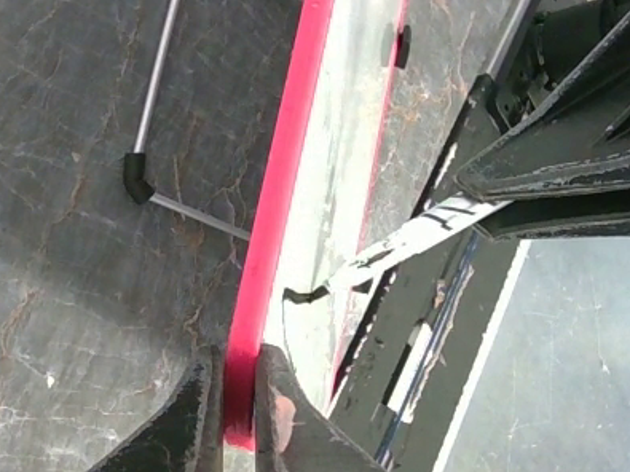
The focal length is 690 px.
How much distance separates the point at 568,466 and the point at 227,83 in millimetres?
477

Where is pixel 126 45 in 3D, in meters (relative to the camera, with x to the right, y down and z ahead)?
(-0.095, -0.096, 0.345)

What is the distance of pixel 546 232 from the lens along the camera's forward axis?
0.203 metres

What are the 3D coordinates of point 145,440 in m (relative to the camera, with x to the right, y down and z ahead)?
(-0.023, 0.028, 0.091)

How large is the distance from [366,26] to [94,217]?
169 mm

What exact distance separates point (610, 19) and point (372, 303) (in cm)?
30.0

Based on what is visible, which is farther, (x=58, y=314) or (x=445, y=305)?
(x=445, y=305)

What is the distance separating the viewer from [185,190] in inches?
14.36

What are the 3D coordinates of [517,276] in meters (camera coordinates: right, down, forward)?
(0.167, 0.035, 0.592)

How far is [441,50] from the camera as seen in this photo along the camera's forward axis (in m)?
0.537

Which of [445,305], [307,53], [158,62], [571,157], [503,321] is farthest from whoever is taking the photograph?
[503,321]

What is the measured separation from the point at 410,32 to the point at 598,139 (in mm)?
308

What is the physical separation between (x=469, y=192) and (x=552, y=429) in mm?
482

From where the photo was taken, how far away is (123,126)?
341mm

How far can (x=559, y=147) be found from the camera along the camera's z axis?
19.8cm

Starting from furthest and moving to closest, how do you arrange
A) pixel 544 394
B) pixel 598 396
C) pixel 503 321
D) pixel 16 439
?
pixel 598 396, pixel 544 394, pixel 503 321, pixel 16 439

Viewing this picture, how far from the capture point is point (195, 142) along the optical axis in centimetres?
37.1

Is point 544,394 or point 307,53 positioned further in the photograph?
point 544,394

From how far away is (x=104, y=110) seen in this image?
33.4 cm

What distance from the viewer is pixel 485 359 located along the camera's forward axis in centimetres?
55.3

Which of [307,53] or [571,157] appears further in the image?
[571,157]

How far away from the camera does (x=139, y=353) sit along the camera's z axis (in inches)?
13.36

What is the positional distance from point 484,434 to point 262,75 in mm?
328
